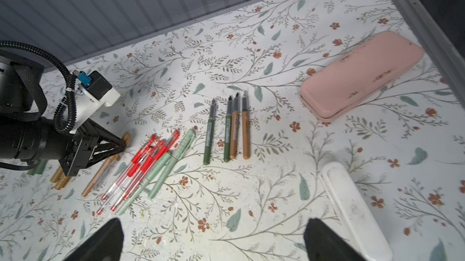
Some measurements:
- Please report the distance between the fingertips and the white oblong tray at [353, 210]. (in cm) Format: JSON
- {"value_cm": 20.2}
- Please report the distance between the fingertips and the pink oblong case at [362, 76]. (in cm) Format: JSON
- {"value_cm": 30.8}
